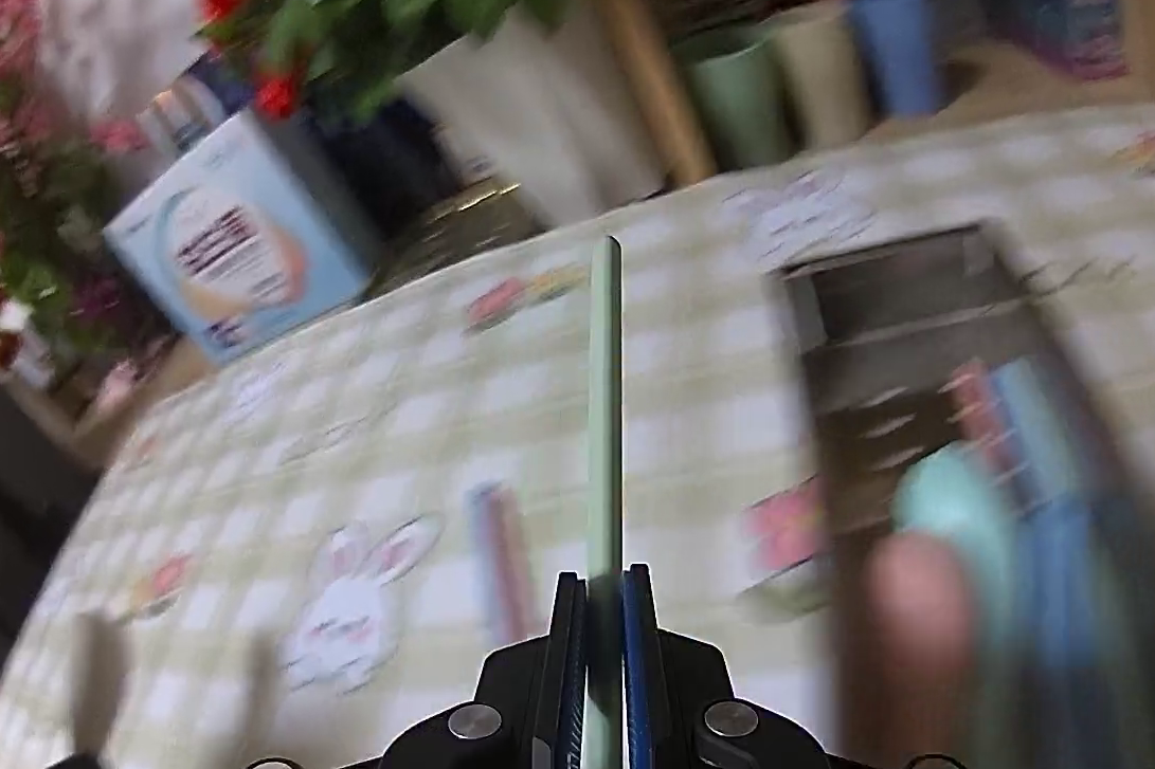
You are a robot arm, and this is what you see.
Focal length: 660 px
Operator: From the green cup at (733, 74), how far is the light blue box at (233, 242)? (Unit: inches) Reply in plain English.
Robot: 20.4 in
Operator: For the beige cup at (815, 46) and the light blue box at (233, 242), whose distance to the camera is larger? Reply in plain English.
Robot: It would be the light blue box.
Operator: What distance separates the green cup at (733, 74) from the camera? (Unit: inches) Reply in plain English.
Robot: The camera is 15.4 in from the green cup at (733, 74).
